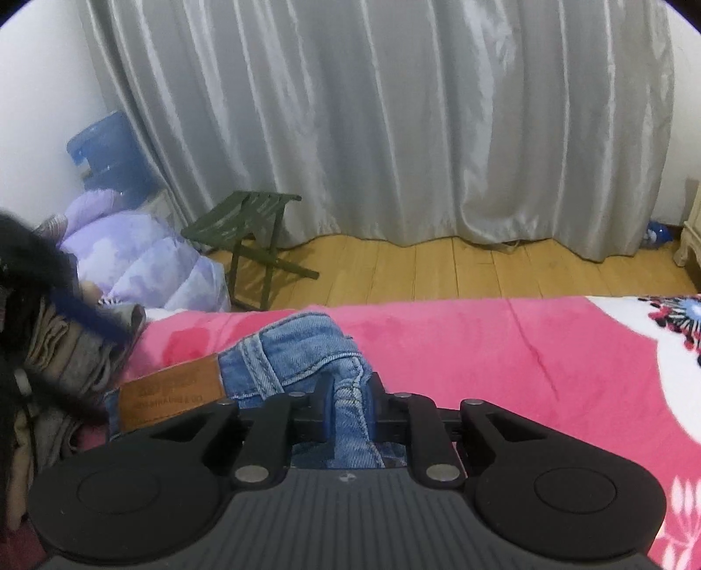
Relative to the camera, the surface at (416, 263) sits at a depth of 100.8 cm.
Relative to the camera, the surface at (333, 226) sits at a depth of 113.8 cm.
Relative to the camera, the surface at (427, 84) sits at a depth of 72.5 cm.
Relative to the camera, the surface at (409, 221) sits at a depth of 102.7 cm.
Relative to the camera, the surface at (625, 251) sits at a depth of 82.7 cm.
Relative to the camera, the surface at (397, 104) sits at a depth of 77.5 cm.
